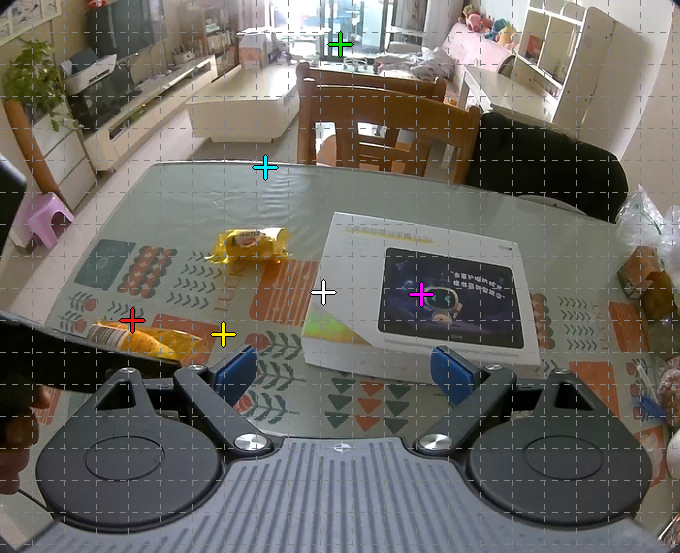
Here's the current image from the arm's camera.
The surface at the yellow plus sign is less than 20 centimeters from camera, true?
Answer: No
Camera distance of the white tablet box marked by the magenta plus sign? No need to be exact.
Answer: Approximately 33 centimeters
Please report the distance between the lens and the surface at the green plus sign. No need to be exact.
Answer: Approximately 343 centimeters
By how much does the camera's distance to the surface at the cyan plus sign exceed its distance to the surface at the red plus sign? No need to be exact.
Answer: Approximately 21 centimeters
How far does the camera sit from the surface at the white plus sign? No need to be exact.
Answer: Approximately 32 centimeters
